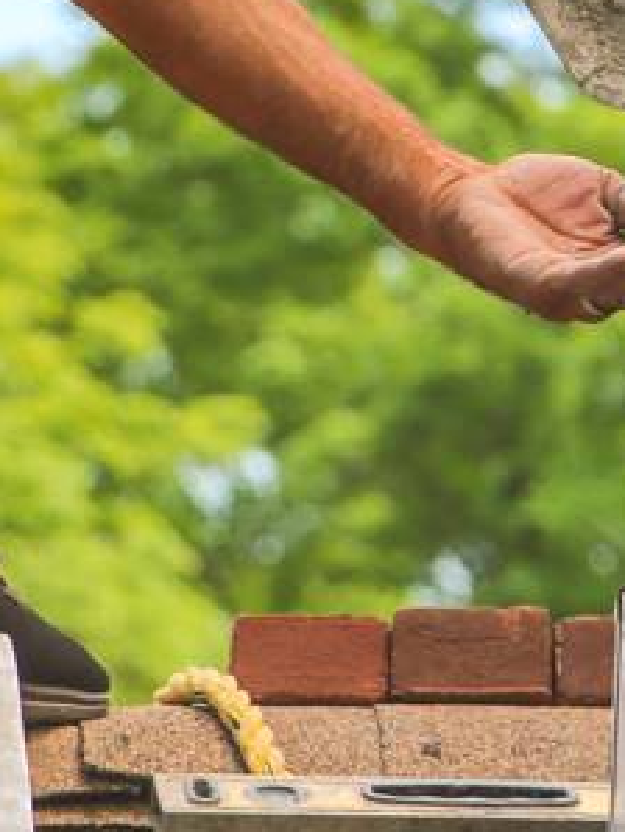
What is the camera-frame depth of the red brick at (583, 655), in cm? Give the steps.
Edges: (585, 615), (585, 706)
Physical size across the line of sight ≈ 11.3 cm
Size in pixels = 706 - 615 = 91 px
Focal length ≈ 7690 px
Depth = focal length * physical size / size in pixels = 7690 * 11.3 / 91 = 954.9 cm
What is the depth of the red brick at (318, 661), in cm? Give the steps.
Edges: (229, 660), (389, 660)
Physical size across the line of sight ≈ 20.1 cm
Size in pixels = 389 - 229 = 160 px
Depth = focal length * physical size / size in pixels = 7690 * 20.1 / 160 = 966.1 cm
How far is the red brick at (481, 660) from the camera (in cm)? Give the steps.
Edges: (389, 654), (554, 655)
Physical size across the line of sight ≈ 20.7 cm
Size in pixels = sqrt((554 - 389)^2 + (655 - 654)^2) = 165 px
Depth = focal length * physical size / size in pixels = 7690 * 20.7 / 165 = 964.7 cm
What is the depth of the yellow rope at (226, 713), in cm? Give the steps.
Edges: (168, 677), (289, 771)
Physical size across the line of sight ≈ 17.7 cm
Size in pixels = sqrt((289 - 168)^2 + (771 - 677)^2) = 153 px
Depth = focal length * physical size / size in pixels = 7690 * 17.7 / 153 = 889.6 cm
